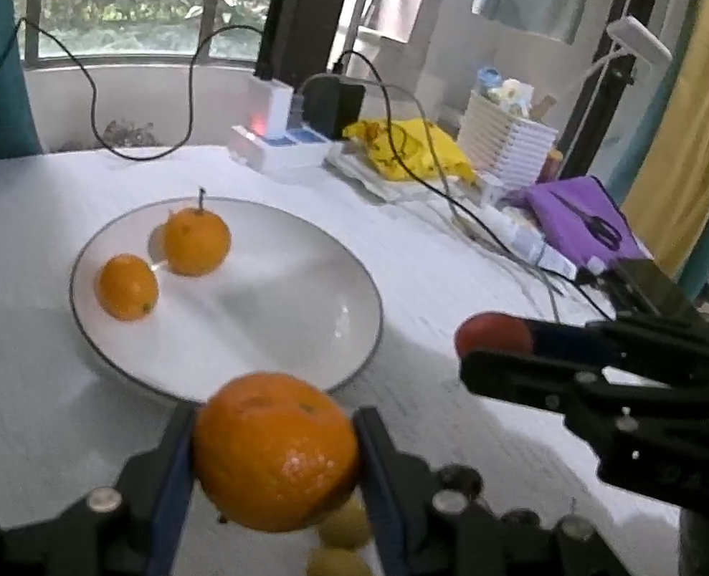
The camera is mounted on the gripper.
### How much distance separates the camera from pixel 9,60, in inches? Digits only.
10.2

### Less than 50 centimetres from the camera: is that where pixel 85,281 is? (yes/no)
yes

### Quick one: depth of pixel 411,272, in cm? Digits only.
35.6

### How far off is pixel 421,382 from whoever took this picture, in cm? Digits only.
26.4

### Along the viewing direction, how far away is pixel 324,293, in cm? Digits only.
28.7

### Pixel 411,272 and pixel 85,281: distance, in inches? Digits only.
9.5

